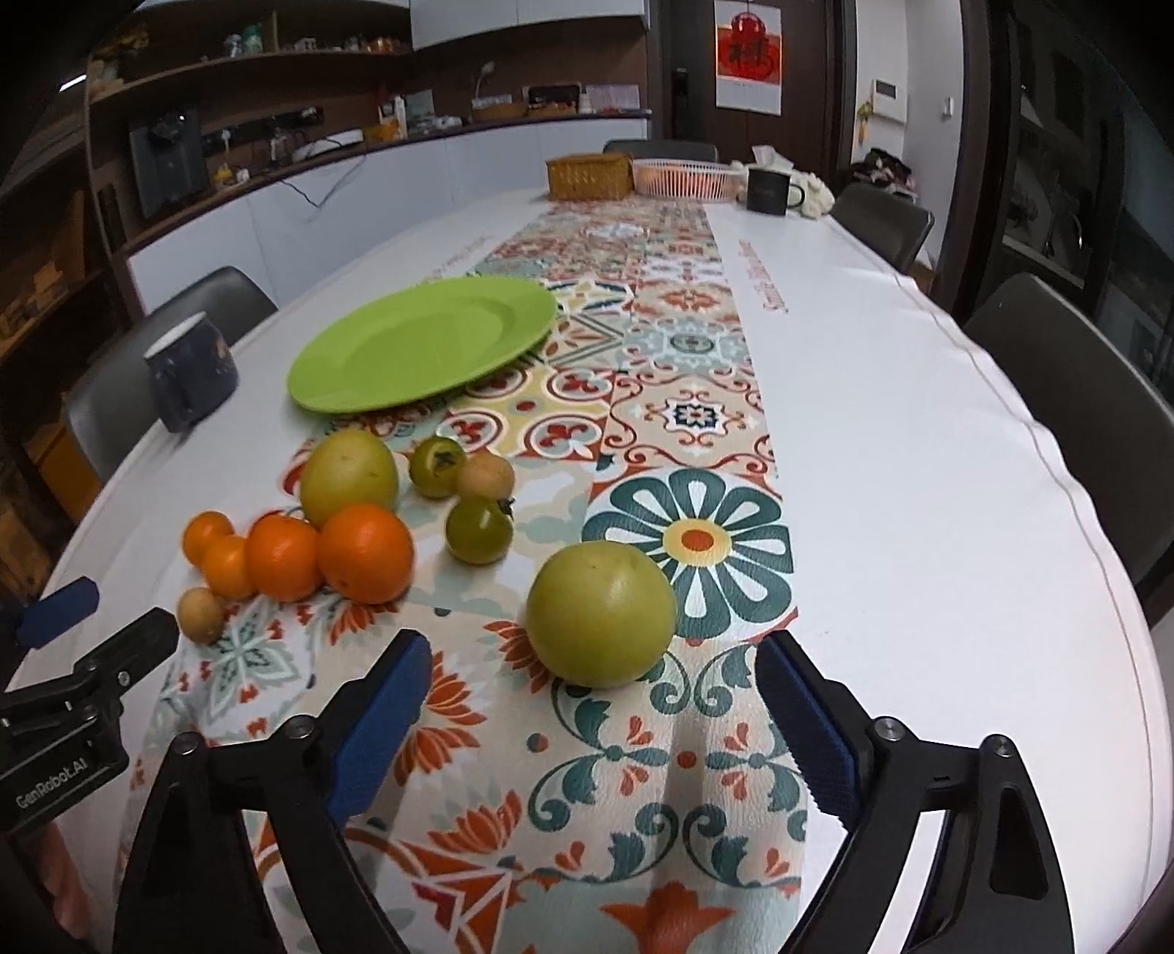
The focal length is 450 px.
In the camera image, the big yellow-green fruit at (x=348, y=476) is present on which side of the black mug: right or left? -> left
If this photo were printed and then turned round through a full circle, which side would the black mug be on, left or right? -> right
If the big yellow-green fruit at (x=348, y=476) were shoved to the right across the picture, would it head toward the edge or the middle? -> the middle
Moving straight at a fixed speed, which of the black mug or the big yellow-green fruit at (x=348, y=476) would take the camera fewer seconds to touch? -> the big yellow-green fruit
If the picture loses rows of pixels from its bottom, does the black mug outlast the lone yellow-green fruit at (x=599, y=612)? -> yes
